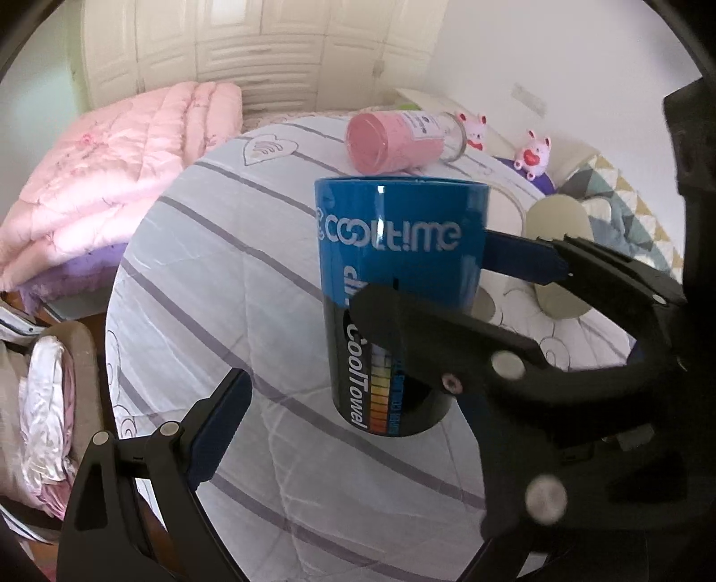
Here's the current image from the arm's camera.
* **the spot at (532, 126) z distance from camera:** 37 in.
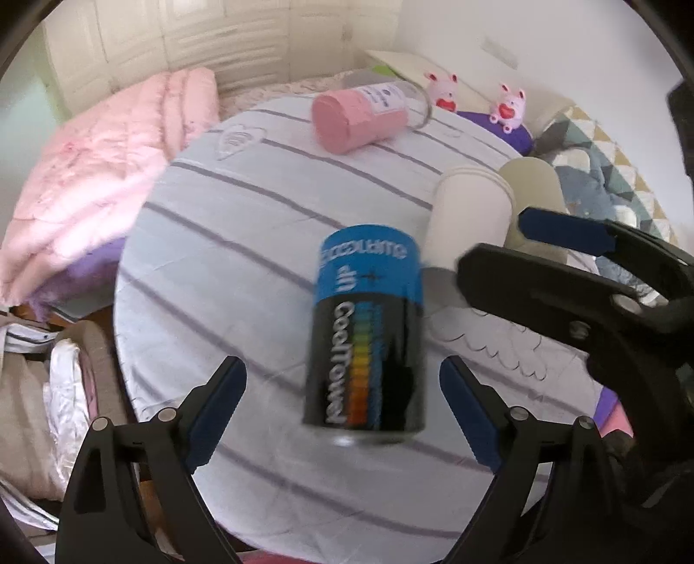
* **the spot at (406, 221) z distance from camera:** 9 in.
